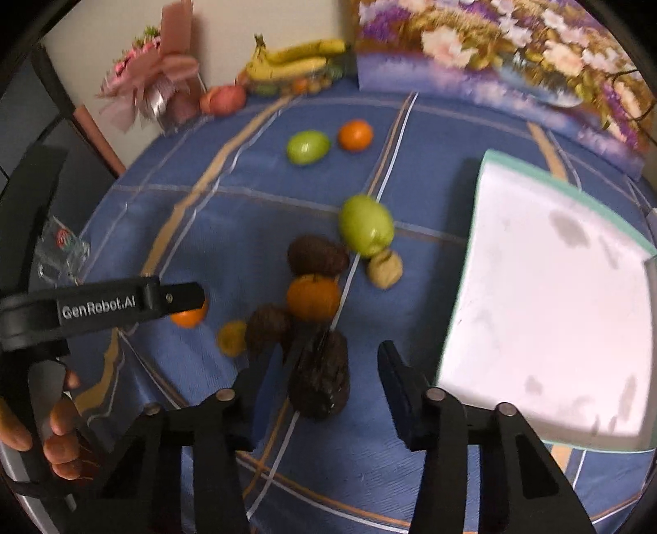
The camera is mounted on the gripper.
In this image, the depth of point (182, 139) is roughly 410mm.
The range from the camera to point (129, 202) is 345mm.
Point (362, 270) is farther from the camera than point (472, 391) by 56mm.
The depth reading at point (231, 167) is 291mm.
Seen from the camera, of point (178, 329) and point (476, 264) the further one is point (178, 329).
